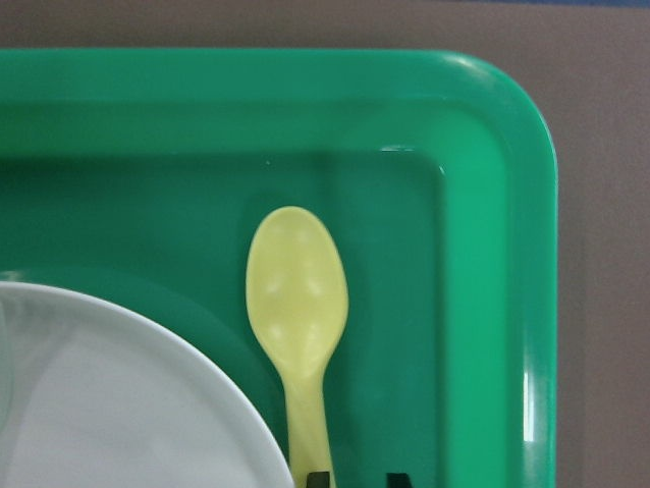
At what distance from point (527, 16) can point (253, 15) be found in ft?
0.321

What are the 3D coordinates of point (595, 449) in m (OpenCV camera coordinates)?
(0.106, 0.081, 0.184)

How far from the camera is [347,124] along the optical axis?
159 mm

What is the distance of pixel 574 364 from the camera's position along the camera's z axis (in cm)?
18.1

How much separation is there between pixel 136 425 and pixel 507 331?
0.129 m

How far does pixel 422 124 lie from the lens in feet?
0.529

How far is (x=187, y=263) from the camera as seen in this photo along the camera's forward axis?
0.164 metres

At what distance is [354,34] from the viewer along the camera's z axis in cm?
16.6

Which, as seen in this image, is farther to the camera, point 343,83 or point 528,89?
point 528,89

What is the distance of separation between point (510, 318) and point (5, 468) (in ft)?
0.570

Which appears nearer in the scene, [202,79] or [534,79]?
[202,79]

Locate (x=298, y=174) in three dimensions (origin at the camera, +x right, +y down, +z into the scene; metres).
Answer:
(-0.009, -0.024, 0.166)

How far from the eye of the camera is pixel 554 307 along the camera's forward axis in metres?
0.155

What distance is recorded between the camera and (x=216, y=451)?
0.160 m

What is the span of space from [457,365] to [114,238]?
12.8 cm

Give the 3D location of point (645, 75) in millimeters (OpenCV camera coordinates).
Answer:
(120, -63, 176)

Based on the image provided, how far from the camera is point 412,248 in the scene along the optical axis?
17.0cm

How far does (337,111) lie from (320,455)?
11.4cm

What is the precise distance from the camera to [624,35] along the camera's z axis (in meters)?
0.174

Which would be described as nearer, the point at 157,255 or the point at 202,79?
the point at 202,79

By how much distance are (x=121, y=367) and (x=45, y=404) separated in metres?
0.028
